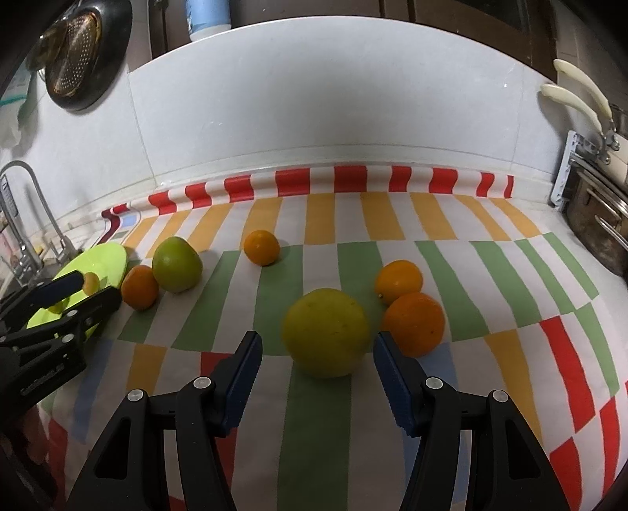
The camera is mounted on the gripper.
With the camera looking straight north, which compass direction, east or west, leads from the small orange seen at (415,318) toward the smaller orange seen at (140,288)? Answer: West
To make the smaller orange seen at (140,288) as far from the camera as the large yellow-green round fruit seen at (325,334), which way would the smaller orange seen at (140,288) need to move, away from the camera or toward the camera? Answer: Toward the camera
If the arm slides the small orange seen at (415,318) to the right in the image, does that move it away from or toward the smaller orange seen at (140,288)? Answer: Away from
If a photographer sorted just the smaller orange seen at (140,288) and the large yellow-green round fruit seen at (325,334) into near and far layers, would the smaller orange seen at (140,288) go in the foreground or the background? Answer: The background
